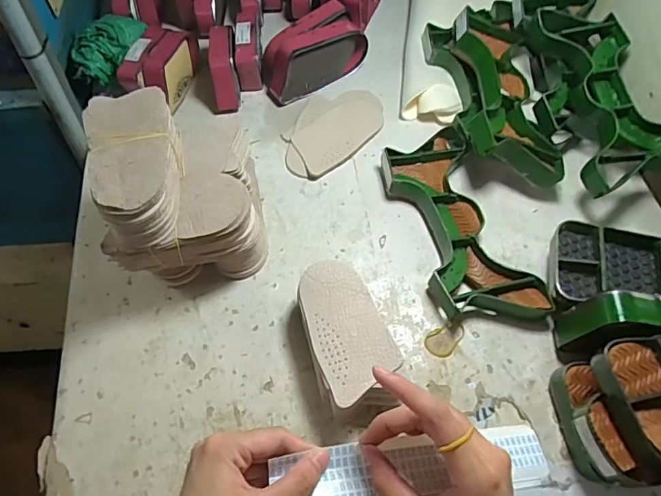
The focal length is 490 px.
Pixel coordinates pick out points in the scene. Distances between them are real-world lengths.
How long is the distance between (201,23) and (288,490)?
2.296 ft

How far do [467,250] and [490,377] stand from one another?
0.471 feet

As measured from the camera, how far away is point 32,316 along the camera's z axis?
111.2cm

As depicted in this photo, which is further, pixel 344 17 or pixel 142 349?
pixel 344 17

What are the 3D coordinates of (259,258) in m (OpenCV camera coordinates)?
(-0.085, 0.012, 0.573)

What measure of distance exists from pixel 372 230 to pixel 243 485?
0.378 metres

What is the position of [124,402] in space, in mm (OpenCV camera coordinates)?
(-219, 164, 506)

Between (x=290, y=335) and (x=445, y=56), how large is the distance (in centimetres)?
45.2

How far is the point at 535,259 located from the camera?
596mm

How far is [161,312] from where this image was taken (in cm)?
55.9

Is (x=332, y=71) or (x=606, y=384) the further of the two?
(x=332, y=71)

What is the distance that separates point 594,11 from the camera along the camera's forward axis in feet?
2.282

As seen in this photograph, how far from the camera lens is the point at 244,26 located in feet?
2.271

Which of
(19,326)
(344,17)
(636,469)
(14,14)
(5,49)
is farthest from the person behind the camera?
(19,326)

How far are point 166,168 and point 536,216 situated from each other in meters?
0.450

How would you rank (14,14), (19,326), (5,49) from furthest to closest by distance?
(19,326) > (5,49) > (14,14)

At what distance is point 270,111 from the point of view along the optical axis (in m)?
0.714

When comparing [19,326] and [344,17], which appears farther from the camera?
[19,326]

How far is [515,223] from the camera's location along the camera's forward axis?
0.624m

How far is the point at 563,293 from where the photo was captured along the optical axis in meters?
0.530

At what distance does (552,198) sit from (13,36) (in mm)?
667

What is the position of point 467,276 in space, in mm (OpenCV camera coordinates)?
(156, 32, 571)

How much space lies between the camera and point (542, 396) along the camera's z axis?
0.519m
